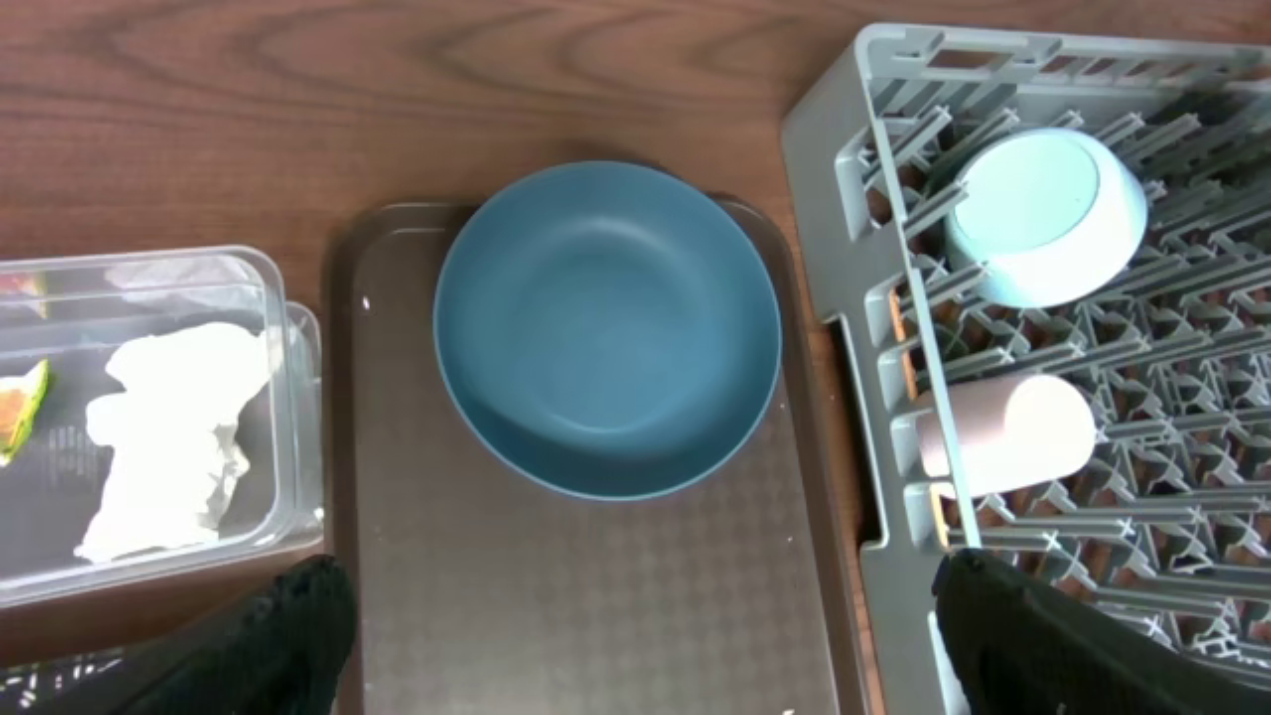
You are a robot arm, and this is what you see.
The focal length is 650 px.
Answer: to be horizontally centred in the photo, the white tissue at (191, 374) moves right.
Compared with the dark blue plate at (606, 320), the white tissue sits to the left in the photo.
